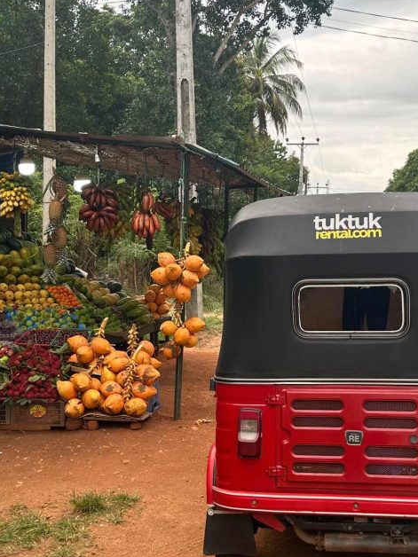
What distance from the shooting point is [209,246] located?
12.3 m

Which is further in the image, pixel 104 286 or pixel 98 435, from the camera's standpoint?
pixel 104 286

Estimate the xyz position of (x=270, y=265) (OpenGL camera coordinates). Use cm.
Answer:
(36, 8, -421)

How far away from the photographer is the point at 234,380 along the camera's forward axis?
4145 millimetres

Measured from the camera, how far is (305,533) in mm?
4178

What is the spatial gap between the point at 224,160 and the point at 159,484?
15.9 ft

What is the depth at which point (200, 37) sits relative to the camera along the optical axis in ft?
69.1

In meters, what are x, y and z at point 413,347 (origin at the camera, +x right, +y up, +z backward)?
(1.14, -0.38, -3.95)

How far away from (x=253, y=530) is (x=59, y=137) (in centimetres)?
537

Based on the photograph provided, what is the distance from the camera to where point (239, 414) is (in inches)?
162

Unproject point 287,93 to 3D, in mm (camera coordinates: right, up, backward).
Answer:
(4253, 9951, -38363)

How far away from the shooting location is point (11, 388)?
25.6 feet

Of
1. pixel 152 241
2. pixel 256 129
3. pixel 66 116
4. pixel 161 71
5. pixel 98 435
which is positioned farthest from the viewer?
pixel 256 129

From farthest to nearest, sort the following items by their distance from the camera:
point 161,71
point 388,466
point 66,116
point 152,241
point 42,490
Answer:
point 66,116, point 161,71, point 152,241, point 42,490, point 388,466

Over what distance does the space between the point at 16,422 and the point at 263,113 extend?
3219cm

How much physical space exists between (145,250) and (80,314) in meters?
8.58

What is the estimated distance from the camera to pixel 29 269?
9226 mm

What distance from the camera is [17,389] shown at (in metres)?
7.81

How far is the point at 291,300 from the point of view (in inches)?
164

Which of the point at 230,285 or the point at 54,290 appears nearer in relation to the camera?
the point at 230,285

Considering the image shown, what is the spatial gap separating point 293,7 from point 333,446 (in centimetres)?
2051

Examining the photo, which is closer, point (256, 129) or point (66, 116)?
point (66, 116)

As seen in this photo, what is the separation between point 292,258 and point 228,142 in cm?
1697
